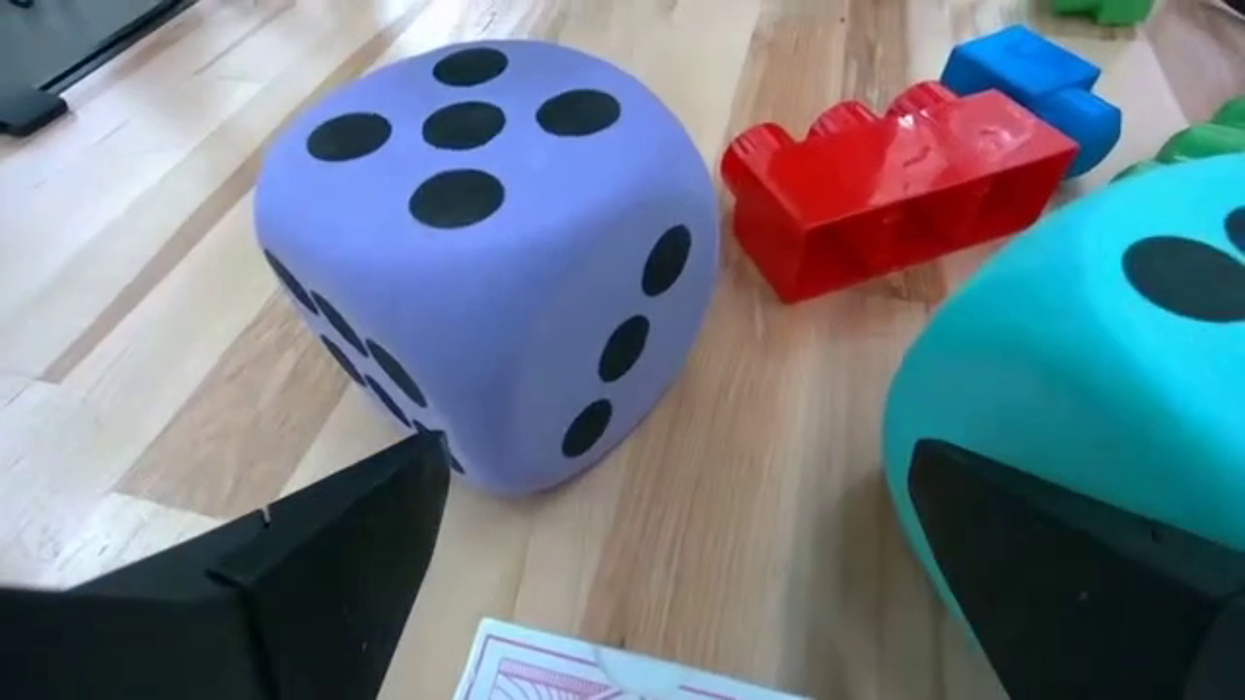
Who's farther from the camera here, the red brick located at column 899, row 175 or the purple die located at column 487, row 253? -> the red brick
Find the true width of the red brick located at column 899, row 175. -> 4.9 cm
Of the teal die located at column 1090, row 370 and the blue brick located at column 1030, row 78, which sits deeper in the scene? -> the blue brick
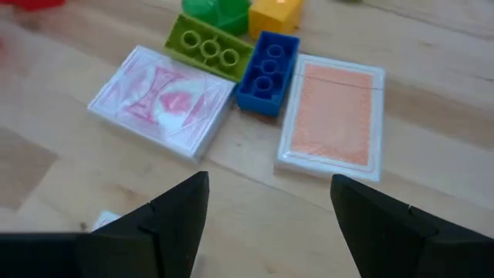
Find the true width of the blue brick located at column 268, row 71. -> 3.4 cm
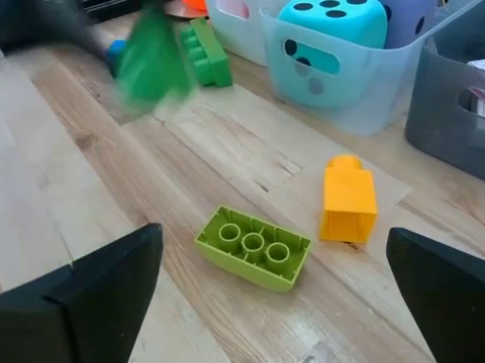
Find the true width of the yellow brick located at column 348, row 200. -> 3.2 cm
